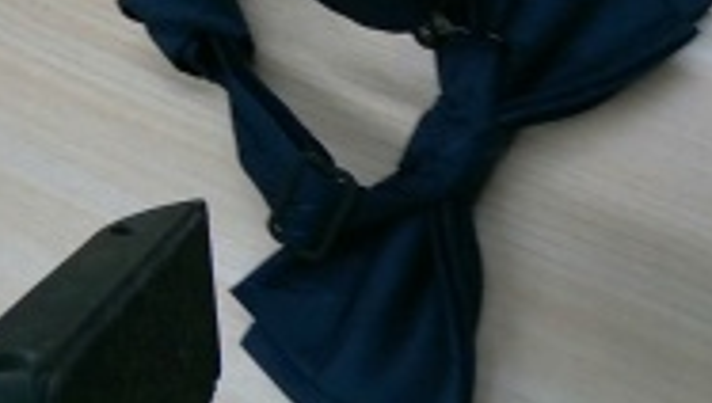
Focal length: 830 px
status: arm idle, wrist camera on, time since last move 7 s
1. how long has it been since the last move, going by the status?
7 s
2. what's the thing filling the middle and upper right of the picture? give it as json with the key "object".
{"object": "bow tie"}
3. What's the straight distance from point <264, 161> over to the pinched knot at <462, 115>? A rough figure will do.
about 4 centimetres
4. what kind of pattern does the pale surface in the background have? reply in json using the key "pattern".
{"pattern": "wood grain"}
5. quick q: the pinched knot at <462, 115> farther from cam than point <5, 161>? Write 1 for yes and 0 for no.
0
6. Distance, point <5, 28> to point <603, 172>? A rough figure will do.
about 15 centimetres
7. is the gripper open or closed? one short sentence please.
it's hard to tell, because only one dark finger is in view.
